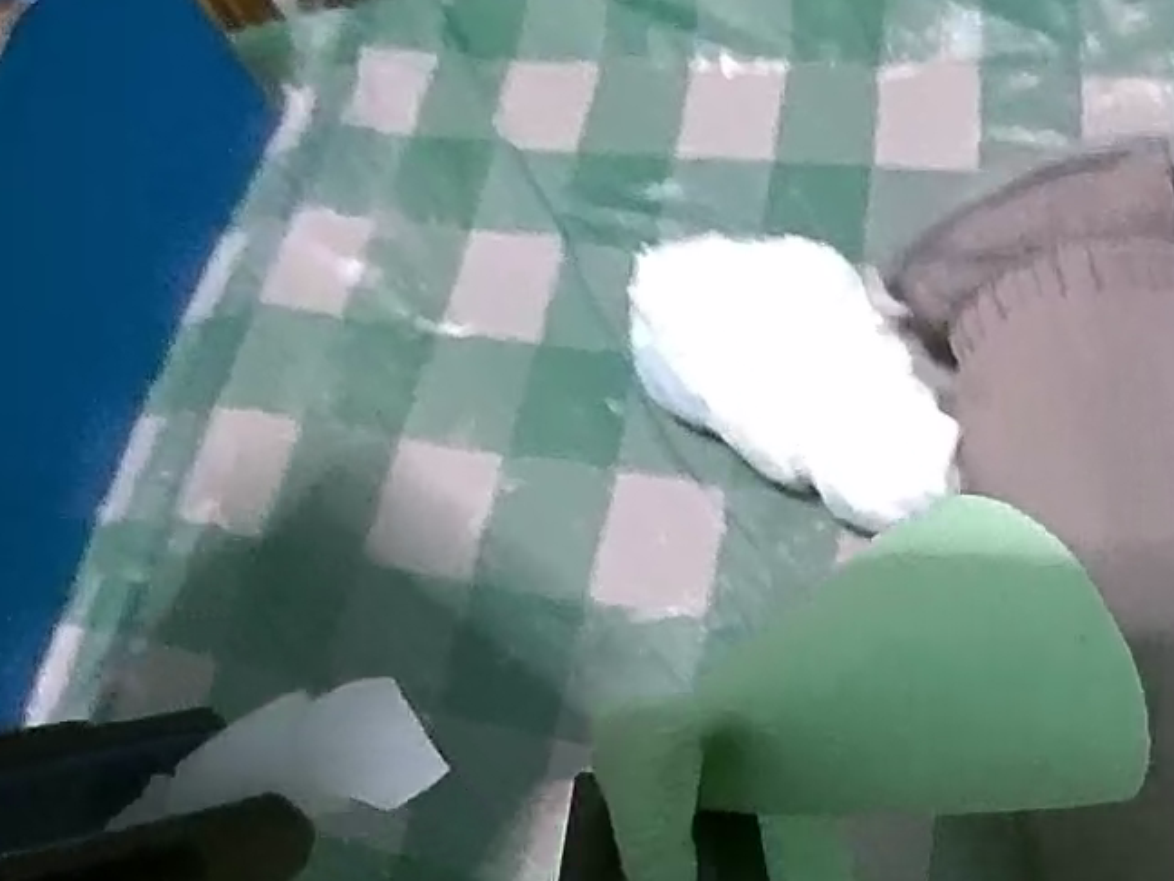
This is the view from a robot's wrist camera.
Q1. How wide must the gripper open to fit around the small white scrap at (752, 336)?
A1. 5.0 cm

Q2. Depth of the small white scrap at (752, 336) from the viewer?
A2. 24.7 cm

